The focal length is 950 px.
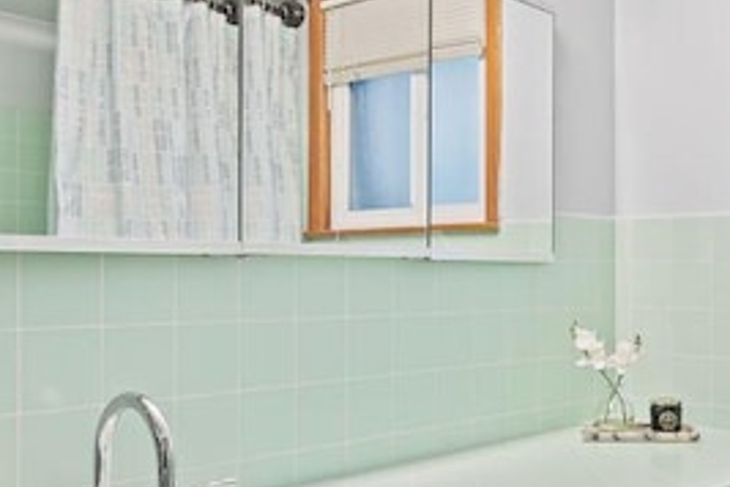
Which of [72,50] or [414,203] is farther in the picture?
[414,203]

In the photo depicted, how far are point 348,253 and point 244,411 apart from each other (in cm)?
37

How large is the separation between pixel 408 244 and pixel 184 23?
622 mm

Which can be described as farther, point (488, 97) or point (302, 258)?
point (488, 97)

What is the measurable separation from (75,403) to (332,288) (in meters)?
0.53

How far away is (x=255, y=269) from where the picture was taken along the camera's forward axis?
5.78ft

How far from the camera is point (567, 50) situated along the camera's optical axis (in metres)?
2.40

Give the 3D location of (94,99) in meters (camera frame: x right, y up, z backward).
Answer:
(-0.41, 0.22, -1.59)

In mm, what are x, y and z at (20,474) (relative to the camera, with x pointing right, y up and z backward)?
(-482, -335, -1476)

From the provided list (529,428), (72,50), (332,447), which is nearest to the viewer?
(72,50)

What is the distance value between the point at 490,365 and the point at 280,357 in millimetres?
590

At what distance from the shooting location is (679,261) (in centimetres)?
235

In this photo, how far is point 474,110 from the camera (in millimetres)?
2157

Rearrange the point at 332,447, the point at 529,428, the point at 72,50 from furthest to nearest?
the point at 529,428 → the point at 332,447 → the point at 72,50

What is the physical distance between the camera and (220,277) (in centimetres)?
171

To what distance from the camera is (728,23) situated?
2266mm

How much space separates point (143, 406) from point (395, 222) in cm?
75

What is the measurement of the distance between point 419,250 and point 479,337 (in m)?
0.28

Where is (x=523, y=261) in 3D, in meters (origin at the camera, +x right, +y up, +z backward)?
(0.38, -0.04, -2.24)

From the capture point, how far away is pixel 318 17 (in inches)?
73.3

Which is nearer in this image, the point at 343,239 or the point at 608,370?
the point at 343,239

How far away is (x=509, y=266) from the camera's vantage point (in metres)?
2.23

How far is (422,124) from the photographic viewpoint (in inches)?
81.4
